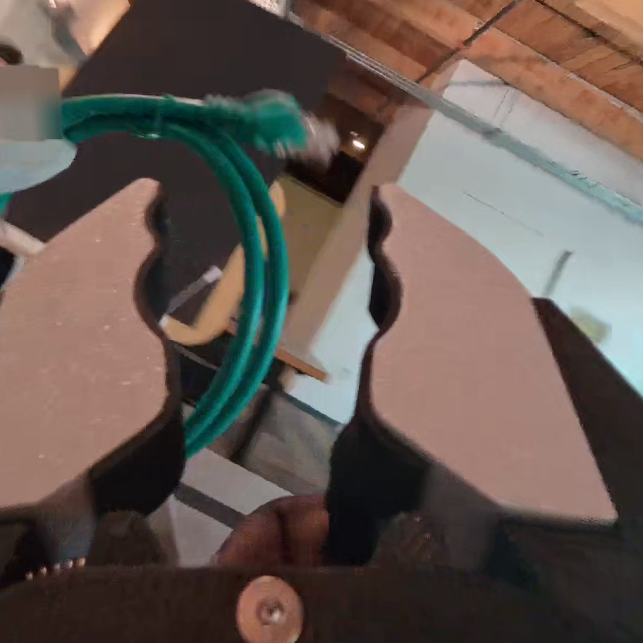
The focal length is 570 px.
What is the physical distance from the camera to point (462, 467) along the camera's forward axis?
0.237 feet

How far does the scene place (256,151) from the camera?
2.259 feet

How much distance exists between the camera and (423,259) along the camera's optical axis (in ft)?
0.334

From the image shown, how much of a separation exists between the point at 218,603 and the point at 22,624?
17 millimetres

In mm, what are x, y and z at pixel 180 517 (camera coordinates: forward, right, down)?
(621, -151, 195)

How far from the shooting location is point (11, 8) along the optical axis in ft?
13.899

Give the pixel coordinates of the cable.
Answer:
(252, 242)

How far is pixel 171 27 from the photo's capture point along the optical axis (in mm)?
683

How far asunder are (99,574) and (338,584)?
0.073 feet

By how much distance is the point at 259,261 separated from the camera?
0.168m

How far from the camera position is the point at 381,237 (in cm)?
10.8

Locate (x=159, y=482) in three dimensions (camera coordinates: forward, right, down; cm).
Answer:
(7.7, -2.2, 2.0)

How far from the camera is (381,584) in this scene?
58 mm
